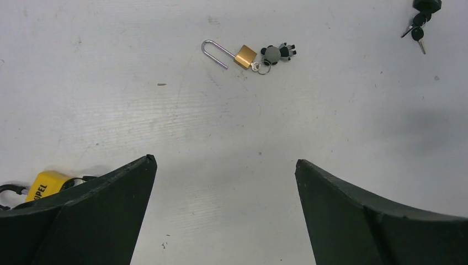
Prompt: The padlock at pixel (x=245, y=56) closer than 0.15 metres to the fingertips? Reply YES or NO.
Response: NO

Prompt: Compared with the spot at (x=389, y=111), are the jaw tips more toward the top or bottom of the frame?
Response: bottom

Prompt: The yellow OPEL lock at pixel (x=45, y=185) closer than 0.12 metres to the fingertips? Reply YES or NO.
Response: NO

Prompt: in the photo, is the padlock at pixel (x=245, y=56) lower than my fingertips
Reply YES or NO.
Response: NO

